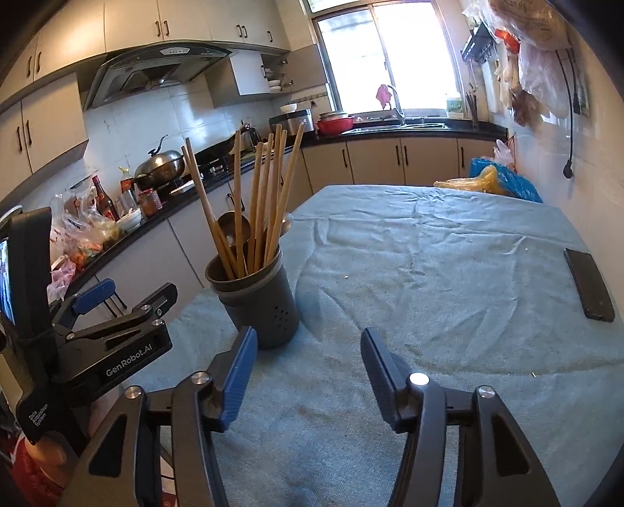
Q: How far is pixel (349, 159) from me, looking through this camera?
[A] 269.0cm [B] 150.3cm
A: [B]
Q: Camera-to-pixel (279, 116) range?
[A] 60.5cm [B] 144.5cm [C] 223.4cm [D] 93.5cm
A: [B]
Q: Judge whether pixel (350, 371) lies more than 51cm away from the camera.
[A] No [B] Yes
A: [A]
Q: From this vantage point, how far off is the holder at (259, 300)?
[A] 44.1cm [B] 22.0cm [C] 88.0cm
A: [B]
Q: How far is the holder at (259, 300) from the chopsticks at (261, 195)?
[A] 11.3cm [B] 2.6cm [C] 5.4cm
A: [A]
